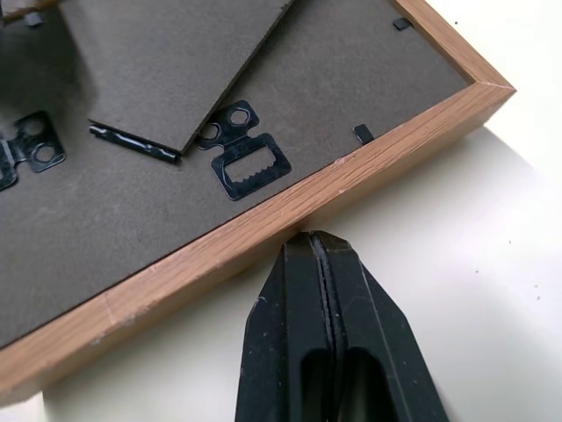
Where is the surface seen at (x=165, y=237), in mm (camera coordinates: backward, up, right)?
(-89, -7, -28)

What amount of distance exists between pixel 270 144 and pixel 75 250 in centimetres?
5.9

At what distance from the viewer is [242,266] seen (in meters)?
0.09

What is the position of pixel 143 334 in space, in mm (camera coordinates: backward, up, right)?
(-91, -33, -35)

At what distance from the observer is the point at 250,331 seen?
0.06 meters

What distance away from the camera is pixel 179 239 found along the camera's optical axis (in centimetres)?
8.9

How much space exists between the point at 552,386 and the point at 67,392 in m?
0.13

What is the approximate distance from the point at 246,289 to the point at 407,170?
63 millimetres

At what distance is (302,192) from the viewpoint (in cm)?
9.2

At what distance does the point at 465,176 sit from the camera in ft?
0.38

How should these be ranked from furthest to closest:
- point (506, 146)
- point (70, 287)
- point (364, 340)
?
point (506, 146), point (70, 287), point (364, 340)

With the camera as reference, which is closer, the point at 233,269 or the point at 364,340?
the point at 364,340

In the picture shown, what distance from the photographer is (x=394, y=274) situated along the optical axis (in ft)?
0.34

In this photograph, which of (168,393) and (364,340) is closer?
(364,340)

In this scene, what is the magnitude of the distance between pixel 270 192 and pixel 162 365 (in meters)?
0.06

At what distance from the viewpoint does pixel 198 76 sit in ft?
0.35

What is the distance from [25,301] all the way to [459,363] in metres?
0.11

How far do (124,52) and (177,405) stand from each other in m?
0.11

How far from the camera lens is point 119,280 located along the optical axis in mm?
83

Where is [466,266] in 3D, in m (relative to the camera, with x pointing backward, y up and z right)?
(-0.105, -0.017, 0.058)

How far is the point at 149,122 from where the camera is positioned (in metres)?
0.10

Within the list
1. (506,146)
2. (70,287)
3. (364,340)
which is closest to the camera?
(364,340)
